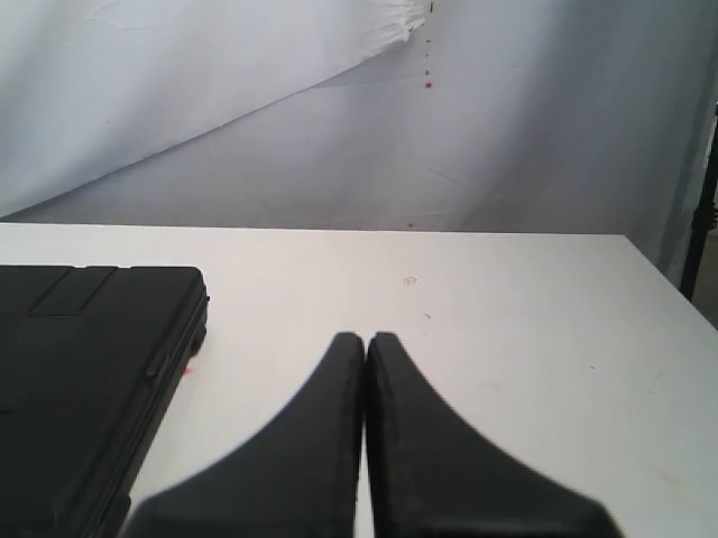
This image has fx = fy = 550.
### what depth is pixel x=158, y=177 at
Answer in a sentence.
Relative to the camera, pixel x=158, y=177 sits at a depth of 978 mm.

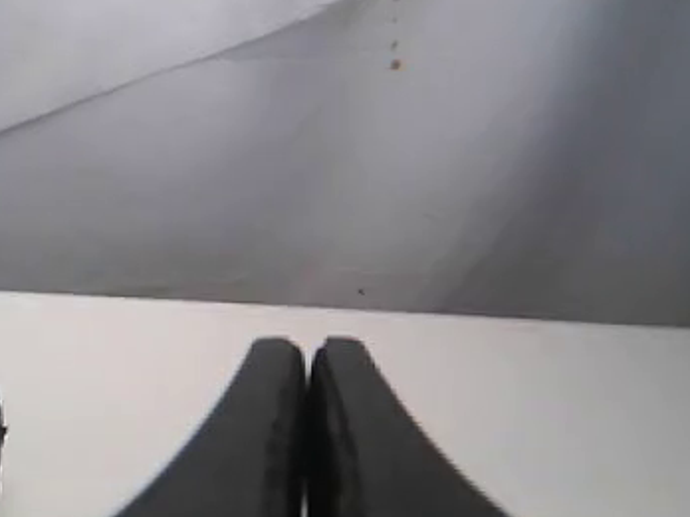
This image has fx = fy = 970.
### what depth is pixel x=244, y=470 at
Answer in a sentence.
Relative to the camera, pixel x=244, y=470 sits at a depth of 85 mm.

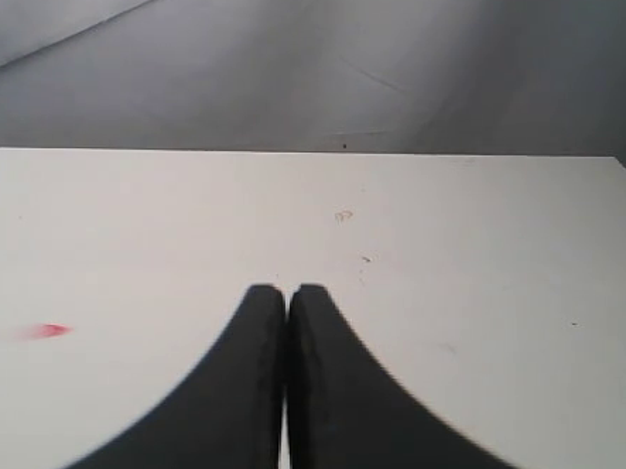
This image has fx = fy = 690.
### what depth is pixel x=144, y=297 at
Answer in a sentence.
Relative to the camera, pixel x=144, y=297 sits at a depth of 483 mm.

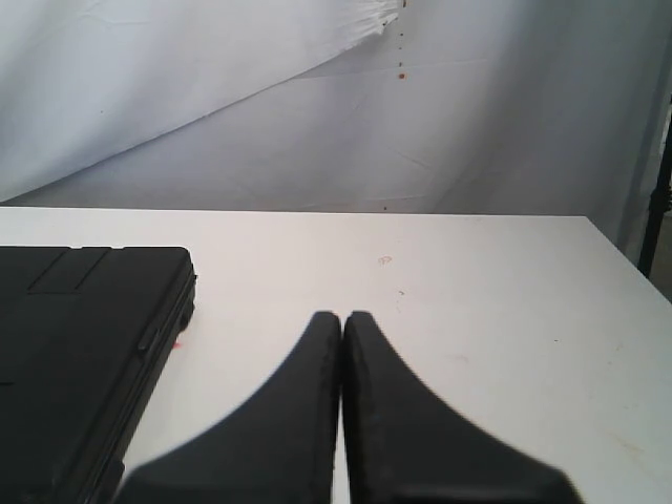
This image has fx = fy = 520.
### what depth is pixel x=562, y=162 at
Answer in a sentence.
Relative to the camera, pixel x=562, y=162 sits at a depth of 977 mm.

